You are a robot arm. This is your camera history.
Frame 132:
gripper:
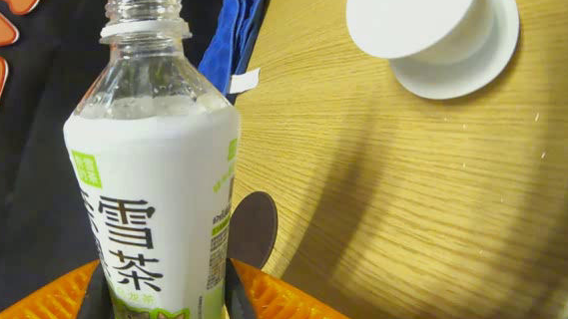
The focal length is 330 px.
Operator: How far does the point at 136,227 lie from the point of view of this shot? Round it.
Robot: 8 centimeters
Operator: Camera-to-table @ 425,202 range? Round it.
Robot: 14 centimeters
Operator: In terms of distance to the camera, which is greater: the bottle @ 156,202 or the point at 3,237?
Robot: the point at 3,237
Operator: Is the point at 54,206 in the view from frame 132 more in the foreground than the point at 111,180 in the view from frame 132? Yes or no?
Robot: no
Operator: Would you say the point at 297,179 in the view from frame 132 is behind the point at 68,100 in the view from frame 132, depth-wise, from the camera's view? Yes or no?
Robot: no
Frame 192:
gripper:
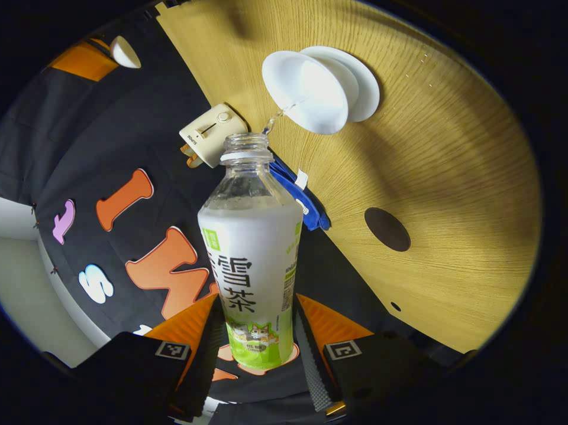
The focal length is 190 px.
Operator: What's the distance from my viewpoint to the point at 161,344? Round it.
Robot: 5 centimeters
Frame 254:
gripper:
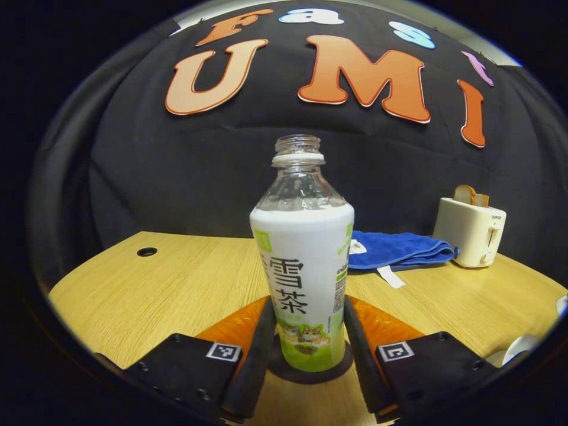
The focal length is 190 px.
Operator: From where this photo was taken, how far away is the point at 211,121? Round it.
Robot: 37 centimeters
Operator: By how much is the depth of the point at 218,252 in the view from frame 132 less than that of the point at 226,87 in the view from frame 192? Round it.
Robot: 19 centimeters
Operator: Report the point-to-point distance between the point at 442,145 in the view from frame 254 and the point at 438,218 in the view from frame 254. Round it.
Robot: 23 centimeters
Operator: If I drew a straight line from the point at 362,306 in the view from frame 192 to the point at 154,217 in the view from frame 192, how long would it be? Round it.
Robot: 80 centimeters
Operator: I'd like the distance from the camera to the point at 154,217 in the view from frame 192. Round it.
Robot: 52 centimeters
